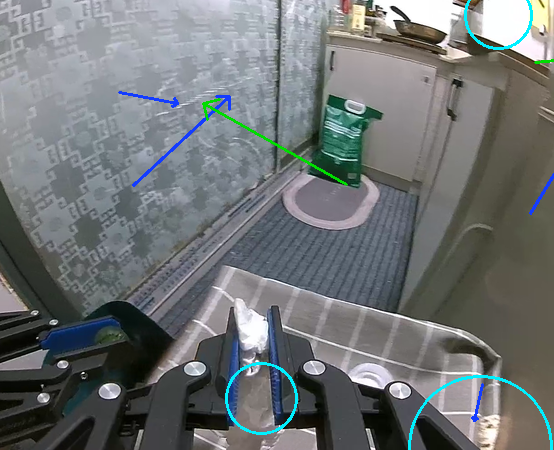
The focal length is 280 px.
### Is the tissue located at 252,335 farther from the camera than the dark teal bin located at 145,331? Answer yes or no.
no

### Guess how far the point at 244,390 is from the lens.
Somewhere near 103 mm.

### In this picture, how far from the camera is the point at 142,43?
Somewhere near 412 mm.

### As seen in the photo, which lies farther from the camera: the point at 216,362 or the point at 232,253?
The more distant is the point at 232,253.

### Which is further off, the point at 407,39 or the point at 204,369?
The farther one is the point at 407,39.

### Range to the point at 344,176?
The point at 344,176 sits about 1339 mm away.

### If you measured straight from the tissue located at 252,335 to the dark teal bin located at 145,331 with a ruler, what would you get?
Roughly 433 mm in a straight line.

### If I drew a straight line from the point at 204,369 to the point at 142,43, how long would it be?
I get 574 mm.

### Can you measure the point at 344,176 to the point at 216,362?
Close to 1337 mm.

